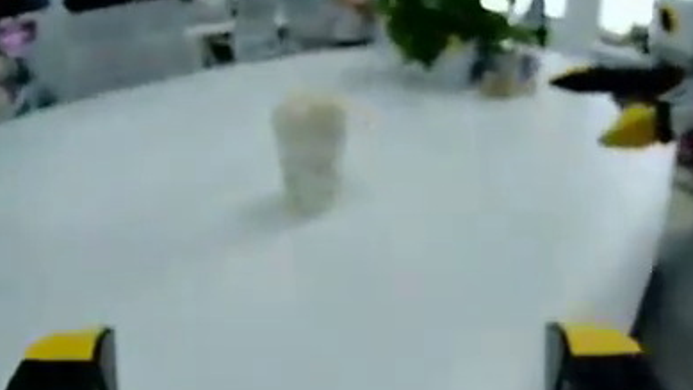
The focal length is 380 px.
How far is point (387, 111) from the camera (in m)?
0.697
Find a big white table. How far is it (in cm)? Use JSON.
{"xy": [246, 319], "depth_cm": 25.9}
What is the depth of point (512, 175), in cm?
45.1
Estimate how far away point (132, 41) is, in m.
1.022
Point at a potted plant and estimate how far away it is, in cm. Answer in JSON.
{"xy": [451, 18], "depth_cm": 75.2}
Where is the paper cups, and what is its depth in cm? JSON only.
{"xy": [307, 154], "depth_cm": 35.1}
